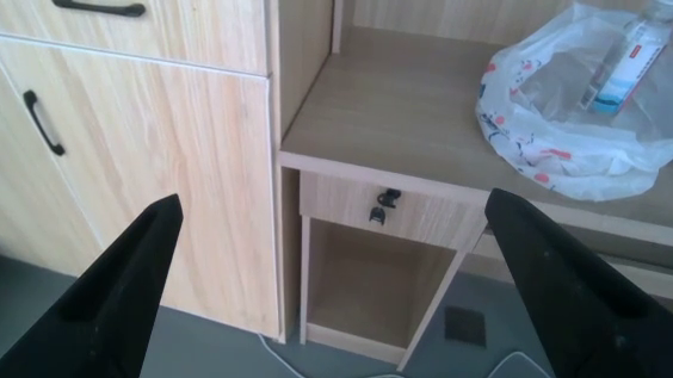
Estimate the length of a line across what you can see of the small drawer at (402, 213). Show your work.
Real size: about 28.5 cm
Opposite edges: (301, 192), (482, 230)
Size in pixels = sqrt((482 - 301)^2 + (230 - 192)^2) = 185 px
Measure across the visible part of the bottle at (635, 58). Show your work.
Real size: about 5.1 cm
Opposite edges: (615, 44), (648, 67)
Size in pixels = sqrt((648 - 615)^2 + (67 - 44)^2) = 40 px
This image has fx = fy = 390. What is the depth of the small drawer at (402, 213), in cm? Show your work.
Depth = focal length * real size / size in pixels = 390 * 28.5 / 185 = 60.1 cm
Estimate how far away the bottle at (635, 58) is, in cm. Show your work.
Depth = focal length * real size / size in pixels = 390 * 5.1 / 40 = 49.7 cm
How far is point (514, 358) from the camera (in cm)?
105.1
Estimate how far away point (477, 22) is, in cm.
77.1
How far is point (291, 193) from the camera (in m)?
0.70
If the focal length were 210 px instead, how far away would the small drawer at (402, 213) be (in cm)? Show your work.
Depth = focal length * real size / size in pixels = 210 * 28.5 / 185 = 32.4 cm
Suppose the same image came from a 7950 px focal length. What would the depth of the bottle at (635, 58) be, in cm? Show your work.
Depth = focal length * real size / size in pixels = 7950 * 5.1 / 40 = 1013.6 cm
